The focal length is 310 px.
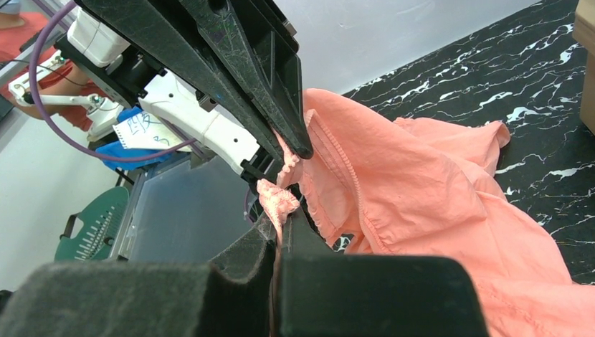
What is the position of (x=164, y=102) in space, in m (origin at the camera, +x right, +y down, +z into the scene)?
(-0.201, -0.100, 0.472)

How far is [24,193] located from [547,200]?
248.5 cm

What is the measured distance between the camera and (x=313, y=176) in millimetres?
250

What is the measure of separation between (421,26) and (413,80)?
148 millimetres

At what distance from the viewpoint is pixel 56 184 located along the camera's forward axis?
205.7 cm

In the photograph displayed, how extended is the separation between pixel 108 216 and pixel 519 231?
4.540 feet

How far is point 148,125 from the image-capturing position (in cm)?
80.5

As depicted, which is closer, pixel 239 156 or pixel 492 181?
pixel 492 181

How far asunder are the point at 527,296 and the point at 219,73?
1.105 feet

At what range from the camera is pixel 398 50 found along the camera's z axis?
73.8 cm

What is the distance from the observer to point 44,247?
72.65 inches

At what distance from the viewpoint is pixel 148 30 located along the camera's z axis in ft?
0.468

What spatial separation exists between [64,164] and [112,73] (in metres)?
2.187

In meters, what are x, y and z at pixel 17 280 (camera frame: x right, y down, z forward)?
(-1.528, 0.613, 1.683)

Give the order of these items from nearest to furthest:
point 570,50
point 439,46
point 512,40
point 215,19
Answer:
point 215,19
point 570,50
point 512,40
point 439,46

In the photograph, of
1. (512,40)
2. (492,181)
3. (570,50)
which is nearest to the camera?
(492,181)

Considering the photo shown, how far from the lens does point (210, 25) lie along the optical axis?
0.141 metres

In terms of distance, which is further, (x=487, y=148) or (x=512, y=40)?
(x=512, y=40)

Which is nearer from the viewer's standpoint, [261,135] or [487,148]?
[261,135]

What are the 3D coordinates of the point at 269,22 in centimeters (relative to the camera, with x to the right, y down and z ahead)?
(-1.6, -8.3, 17.8)

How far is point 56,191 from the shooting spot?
203.8cm

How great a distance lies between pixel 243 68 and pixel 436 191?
254 mm

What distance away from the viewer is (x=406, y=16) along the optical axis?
680 millimetres
